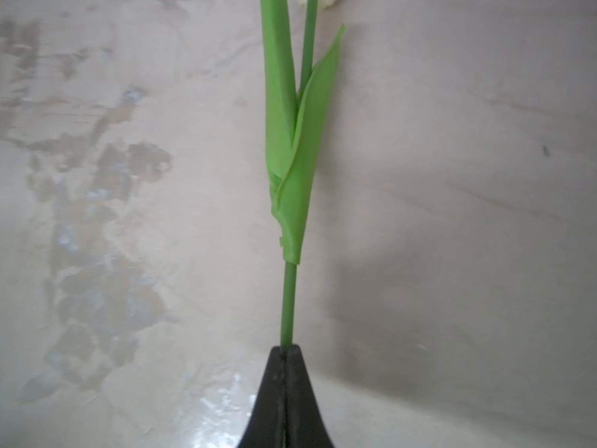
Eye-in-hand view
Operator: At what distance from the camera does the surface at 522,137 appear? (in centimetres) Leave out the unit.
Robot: 12.0
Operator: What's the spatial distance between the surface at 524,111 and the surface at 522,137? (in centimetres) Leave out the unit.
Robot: 1.2
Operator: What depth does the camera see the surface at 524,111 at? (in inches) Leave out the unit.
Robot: 4.8
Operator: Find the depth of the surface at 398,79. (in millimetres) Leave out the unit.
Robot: 136
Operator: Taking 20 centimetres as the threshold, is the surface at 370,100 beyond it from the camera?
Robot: No.
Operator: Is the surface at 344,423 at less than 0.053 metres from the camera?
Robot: No.
